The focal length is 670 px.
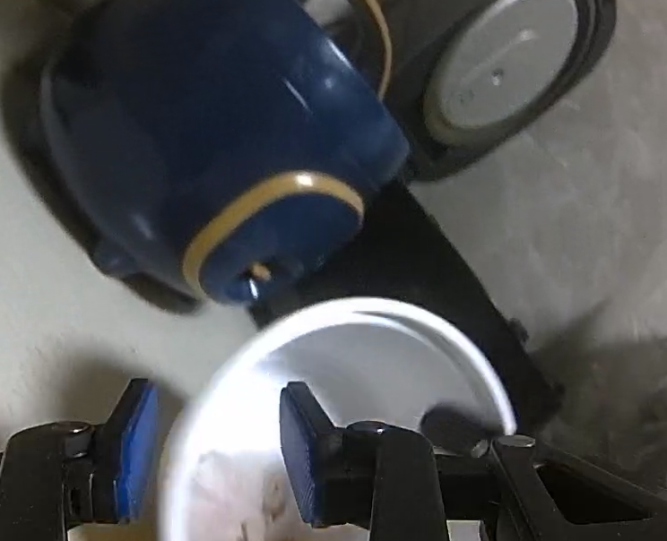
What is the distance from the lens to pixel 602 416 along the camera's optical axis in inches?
30.58

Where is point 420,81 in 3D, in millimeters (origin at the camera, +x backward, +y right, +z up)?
(-614, 85, 176)

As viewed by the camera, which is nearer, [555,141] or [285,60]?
[285,60]

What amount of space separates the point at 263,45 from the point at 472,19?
316 mm

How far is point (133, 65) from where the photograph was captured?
0.335 metres

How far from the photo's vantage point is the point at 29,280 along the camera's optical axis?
11.90 inches

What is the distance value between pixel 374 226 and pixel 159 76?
0.858 feet

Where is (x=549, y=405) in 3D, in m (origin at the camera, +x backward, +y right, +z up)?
(-0.541, 0.184, -0.113)

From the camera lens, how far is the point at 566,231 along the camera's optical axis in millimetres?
817

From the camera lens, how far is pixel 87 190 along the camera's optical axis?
352 millimetres

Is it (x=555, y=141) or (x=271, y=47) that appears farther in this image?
(x=555, y=141)

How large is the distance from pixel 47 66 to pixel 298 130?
0.163 m

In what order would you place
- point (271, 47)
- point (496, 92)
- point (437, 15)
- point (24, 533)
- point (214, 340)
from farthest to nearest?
point (496, 92) → point (437, 15) → point (214, 340) → point (271, 47) → point (24, 533)

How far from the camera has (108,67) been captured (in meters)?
0.338

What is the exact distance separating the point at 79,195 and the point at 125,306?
70 mm

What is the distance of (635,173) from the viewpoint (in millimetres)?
798

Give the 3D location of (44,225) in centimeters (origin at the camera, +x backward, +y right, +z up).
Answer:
(-35.2, -16.1, 2.5)

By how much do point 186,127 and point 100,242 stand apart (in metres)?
0.091

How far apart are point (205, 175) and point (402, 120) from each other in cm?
34.8

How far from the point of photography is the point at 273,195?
1.146 feet

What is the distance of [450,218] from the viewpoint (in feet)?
2.863

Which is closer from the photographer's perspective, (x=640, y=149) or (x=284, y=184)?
(x=284, y=184)

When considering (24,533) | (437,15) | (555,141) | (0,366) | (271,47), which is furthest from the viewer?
(555,141)
